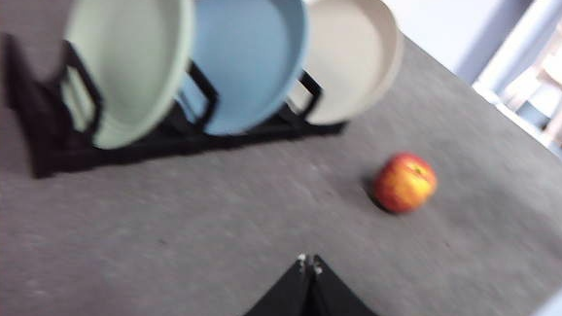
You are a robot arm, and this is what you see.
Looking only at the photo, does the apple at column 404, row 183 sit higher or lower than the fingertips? The apple at column 404, row 183 is higher in the photo.
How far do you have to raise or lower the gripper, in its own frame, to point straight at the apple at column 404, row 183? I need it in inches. In the gripper's frame, the vertical correction needed to align with the apple at column 404, row 183 is 4.6 inches down.
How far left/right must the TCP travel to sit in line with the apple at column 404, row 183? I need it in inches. The arm's lateral step to align the jaws with the apple at column 404, row 183 is 4.5 inches to the right.
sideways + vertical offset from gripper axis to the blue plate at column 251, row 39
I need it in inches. To center the blue plate at column 251, row 39 on the tool axis, the gripper moves 2.7 inches to the left and 1.8 inches up.
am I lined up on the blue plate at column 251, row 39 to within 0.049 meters no
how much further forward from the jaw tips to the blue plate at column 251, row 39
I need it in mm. The gripper's remaining advance to be level with the blue plate at column 251, row 39 is 431 millimeters.
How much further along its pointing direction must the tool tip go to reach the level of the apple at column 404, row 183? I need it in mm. The gripper's remaining advance to be level with the apple at column 404, row 183 is 385 millimeters.
